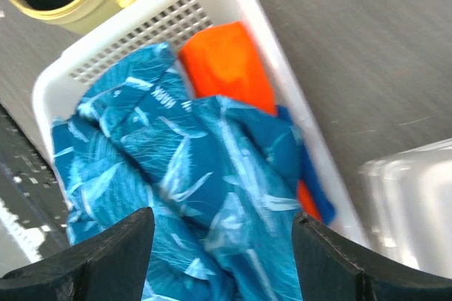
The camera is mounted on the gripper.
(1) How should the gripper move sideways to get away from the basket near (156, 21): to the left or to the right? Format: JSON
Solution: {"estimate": "right"}
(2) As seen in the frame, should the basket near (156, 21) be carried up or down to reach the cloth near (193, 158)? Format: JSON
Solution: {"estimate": "down"}
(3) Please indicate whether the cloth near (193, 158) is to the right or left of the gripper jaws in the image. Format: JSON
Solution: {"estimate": "left"}
